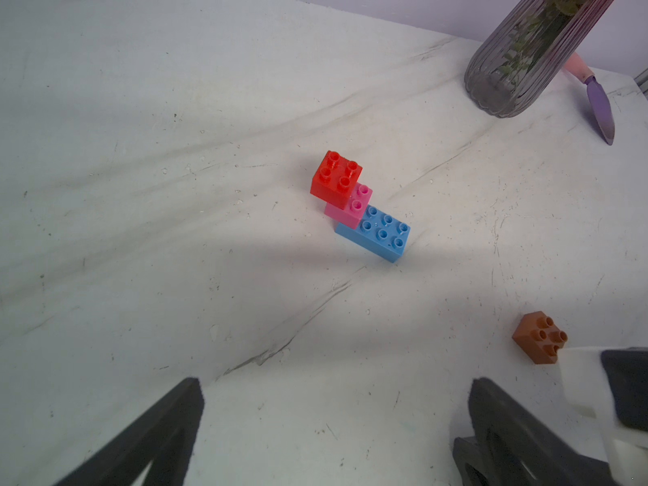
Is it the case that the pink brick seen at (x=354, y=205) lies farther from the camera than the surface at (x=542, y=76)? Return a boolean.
false

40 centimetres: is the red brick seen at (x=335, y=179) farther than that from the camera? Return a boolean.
false

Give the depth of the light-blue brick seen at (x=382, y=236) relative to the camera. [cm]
Its depth is about 24.5 centimetres.

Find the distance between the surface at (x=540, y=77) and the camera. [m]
Roughly 0.334 metres from the viewpoint.

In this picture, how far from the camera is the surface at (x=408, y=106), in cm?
Somewhere near 34.7 centimetres.

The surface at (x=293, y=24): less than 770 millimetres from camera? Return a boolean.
true

